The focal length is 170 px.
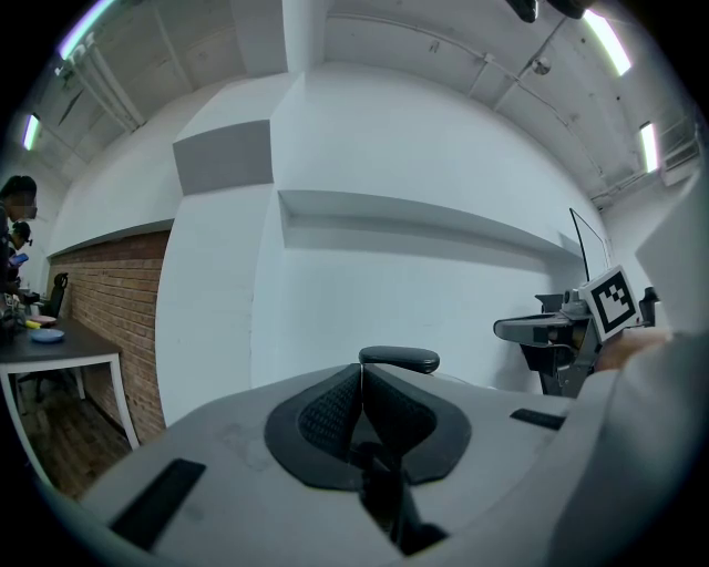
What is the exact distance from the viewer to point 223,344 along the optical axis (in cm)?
35.8

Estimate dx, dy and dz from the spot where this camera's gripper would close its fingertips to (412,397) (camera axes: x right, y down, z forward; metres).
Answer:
(0.018, -0.001, -0.044)

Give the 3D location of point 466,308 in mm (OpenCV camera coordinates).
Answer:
(497, 115, 673)

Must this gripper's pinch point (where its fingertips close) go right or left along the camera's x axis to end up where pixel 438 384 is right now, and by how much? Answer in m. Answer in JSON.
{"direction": "right", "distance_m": 0.035}

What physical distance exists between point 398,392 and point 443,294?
0.692 metres

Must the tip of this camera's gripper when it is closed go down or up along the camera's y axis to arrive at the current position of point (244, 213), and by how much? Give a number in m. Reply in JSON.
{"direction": "up", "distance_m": 0.265}

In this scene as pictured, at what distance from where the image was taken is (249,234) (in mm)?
419

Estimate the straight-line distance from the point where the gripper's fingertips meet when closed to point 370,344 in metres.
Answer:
0.522

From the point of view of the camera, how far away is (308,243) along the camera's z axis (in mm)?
632

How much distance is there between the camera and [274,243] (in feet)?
1.671

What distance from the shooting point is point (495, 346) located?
2.178ft

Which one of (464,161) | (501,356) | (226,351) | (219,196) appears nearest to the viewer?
(226,351)

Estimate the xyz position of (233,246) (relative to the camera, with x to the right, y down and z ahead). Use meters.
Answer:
(-0.352, -0.104, 0.407)

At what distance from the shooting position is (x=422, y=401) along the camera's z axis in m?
0.062

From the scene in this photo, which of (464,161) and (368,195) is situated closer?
(368,195)

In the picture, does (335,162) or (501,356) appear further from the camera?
(501,356)

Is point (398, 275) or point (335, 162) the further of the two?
point (398, 275)

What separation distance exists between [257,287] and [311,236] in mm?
313

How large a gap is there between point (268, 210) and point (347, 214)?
0.304 metres

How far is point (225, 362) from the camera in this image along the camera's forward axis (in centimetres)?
35.0

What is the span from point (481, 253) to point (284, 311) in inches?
37.44

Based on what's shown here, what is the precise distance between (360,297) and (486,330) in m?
0.636

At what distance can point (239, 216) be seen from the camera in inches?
16.72

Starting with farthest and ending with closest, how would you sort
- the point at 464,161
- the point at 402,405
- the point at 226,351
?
the point at 464,161 > the point at 226,351 > the point at 402,405

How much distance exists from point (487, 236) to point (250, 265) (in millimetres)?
1044

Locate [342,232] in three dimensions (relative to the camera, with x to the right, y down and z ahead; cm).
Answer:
(-5.7, -20.6, 65.6)

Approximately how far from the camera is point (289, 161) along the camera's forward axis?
482 mm
